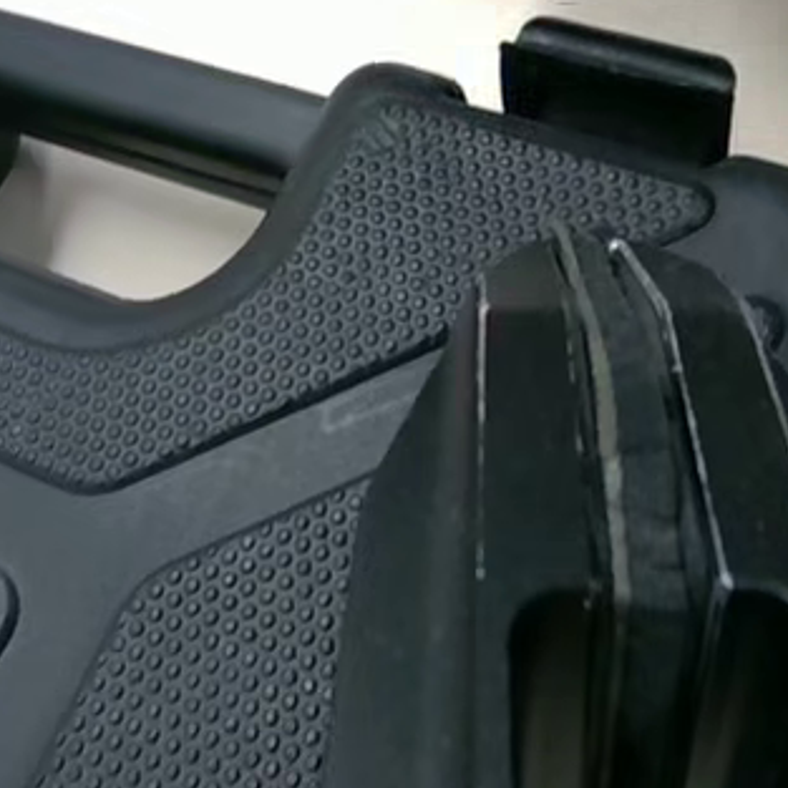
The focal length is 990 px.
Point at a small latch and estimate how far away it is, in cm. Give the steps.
Location: (615, 86)
Edges: (501, 61), (731, 117)
Size in pixels = √((731 - 501)² + (117 - 61)²) = 237 px
True size ≈ 3.1 cm
Depth = focal length · true size / size in pixels = 990 · 3.1 / 237 = 12.9 cm
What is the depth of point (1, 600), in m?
0.096
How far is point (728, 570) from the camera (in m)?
0.056
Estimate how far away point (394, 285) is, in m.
0.111
